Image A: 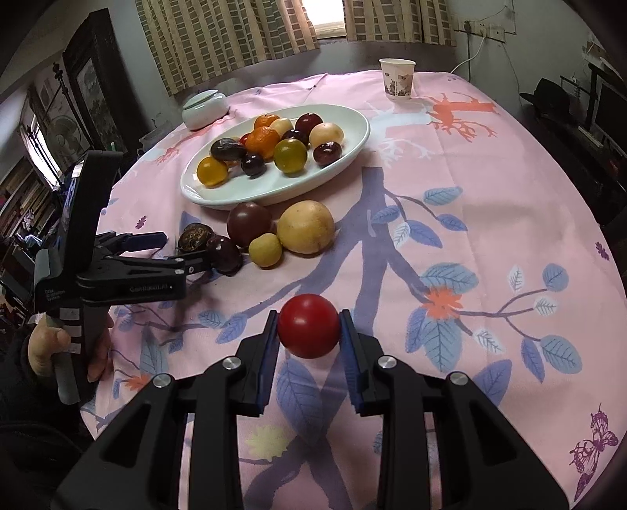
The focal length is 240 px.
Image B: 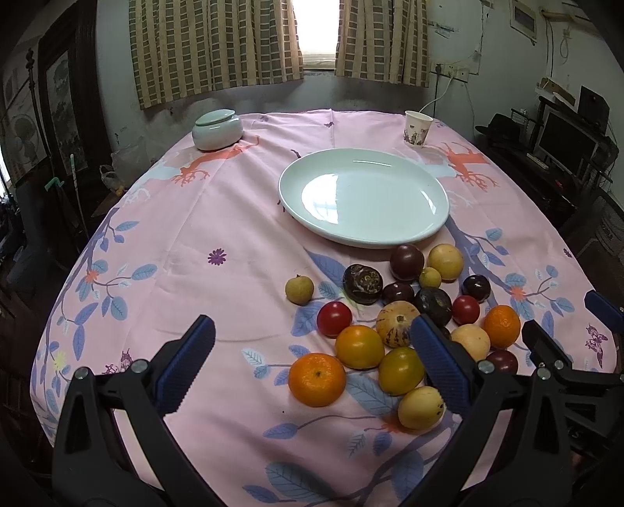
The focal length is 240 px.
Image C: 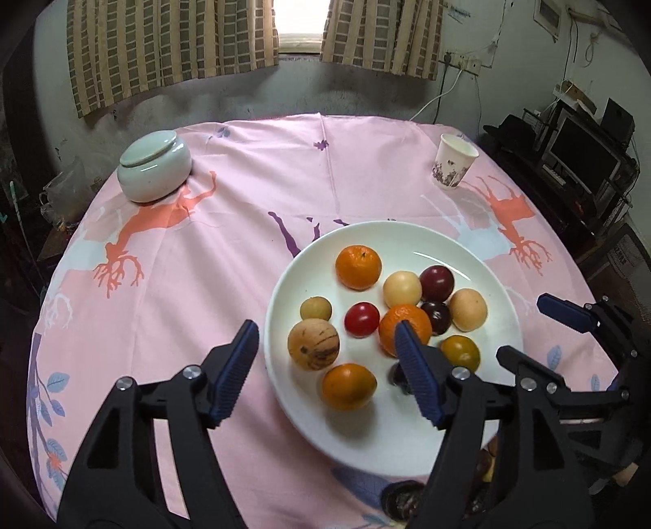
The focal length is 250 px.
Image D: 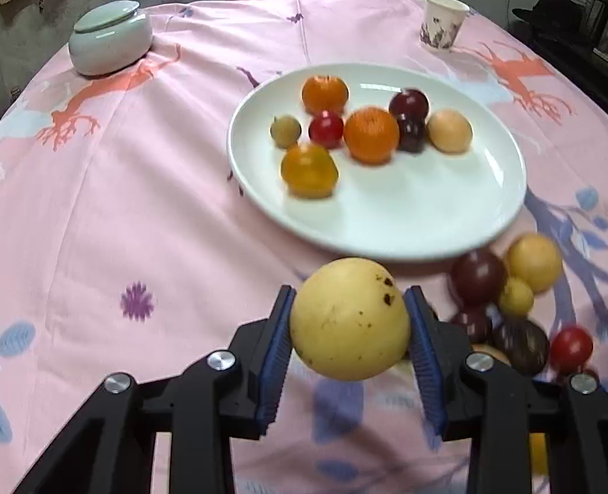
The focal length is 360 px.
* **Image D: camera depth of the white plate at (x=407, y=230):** 25 cm
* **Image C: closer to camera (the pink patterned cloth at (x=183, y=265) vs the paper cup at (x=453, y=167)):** the pink patterned cloth
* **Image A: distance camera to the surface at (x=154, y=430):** 4 cm
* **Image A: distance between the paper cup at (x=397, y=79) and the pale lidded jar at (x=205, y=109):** 47 cm
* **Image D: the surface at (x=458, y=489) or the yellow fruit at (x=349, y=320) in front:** the yellow fruit at (x=349, y=320)
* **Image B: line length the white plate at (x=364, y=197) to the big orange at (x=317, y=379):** 28 cm
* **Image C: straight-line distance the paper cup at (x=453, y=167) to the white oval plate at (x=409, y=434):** 38 cm
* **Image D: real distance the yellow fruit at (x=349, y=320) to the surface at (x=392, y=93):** 32 cm
